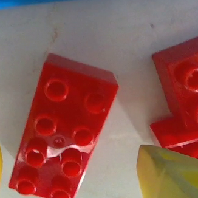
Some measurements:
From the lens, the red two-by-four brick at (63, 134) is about 4 in away.
